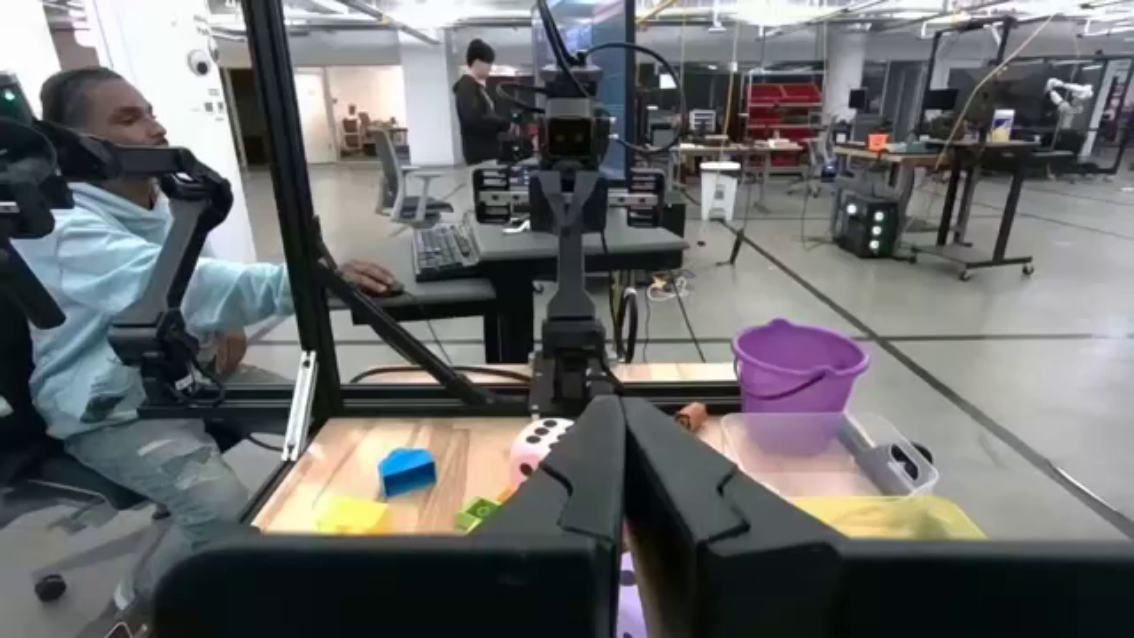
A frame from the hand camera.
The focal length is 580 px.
The breadth of the blue block is about 6 centimetres.
From the viewpoint of this photo, the blue block is 68 centimetres away.
In this photo, of the pink die at (544, 426) and the yellow tray, the one closer to the camera is the yellow tray.
